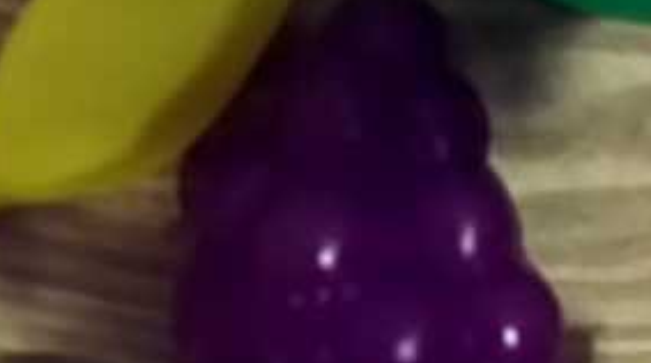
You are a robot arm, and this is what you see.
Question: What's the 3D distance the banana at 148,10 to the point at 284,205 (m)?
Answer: 0.033 m.

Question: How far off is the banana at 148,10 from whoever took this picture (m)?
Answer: 0.119 m.

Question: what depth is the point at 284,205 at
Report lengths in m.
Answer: 0.113 m.

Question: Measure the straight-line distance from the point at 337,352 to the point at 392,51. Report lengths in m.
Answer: 0.043 m.

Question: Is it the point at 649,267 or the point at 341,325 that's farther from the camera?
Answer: The point at 649,267.

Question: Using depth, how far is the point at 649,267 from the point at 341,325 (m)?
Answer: 0.081 m.

